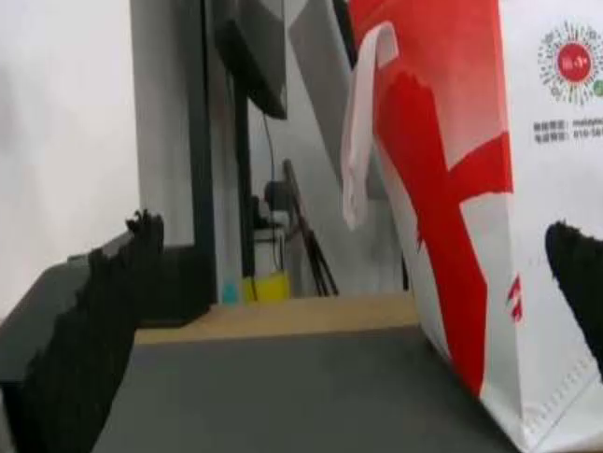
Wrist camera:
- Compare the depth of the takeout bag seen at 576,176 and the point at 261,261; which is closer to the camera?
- the takeout bag seen at 576,176
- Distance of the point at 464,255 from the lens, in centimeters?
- around 31.1 cm
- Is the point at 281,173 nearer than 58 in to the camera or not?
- no
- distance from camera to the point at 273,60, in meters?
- around 1.296 m
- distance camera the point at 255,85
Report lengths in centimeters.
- around 117.1 cm
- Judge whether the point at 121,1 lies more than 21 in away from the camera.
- yes
